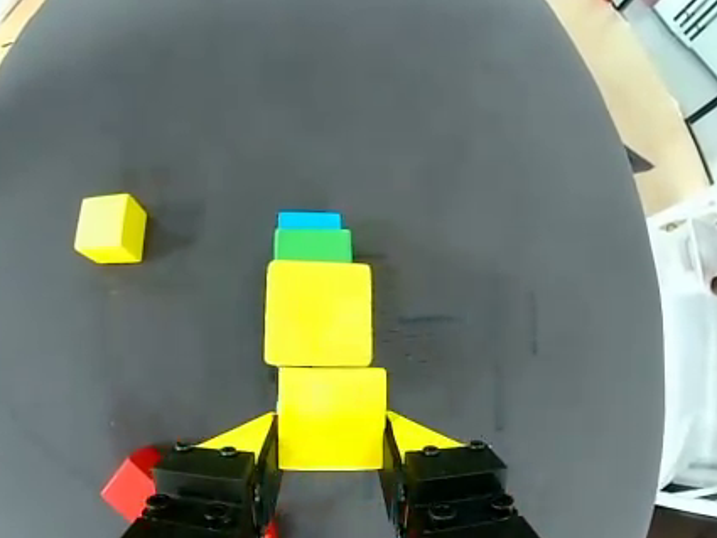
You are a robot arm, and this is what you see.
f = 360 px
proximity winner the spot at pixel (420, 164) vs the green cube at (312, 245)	the green cube at (312, 245)
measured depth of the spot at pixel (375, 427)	96mm
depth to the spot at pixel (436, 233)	210mm
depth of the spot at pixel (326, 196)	204mm
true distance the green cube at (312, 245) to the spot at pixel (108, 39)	297mm
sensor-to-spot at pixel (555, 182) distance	243mm
